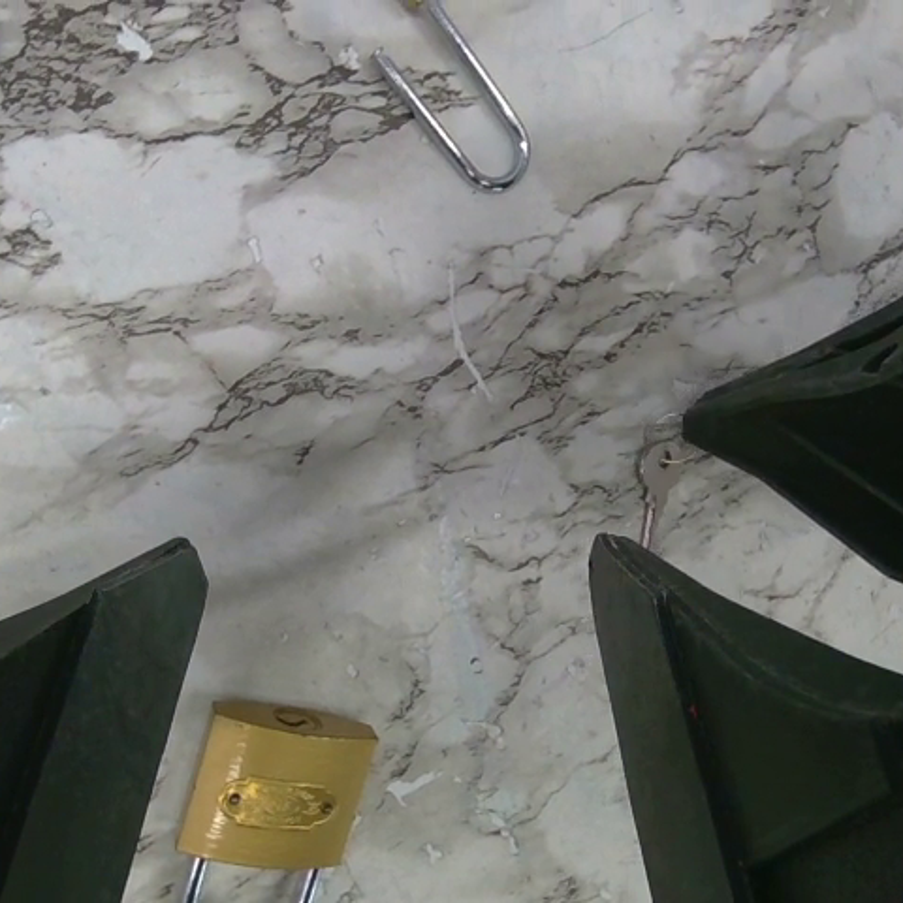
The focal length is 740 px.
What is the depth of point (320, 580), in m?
0.214
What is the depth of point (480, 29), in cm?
21.3
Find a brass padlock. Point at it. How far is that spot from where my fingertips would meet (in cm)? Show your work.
Where the fingertips would meet: pixel (394, 553), depth ≈ 14.9 cm
Brass padlock: pixel (283, 770), depth ≈ 19.9 cm
Ahead = object depth - fingertip depth = 19.9 - 14.9 = 5.0 cm
Right of the fingertips ≈ -3.3 cm
Down from the fingertips ≈ 6.5 cm
Straight-line distance = √(ahead² + right² + down²) = √(5.0² + (-3.3)² + 6.5²) = 8.8 cm
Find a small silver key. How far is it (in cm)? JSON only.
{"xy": [659, 465], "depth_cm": 25.0}
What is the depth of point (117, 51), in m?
0.182
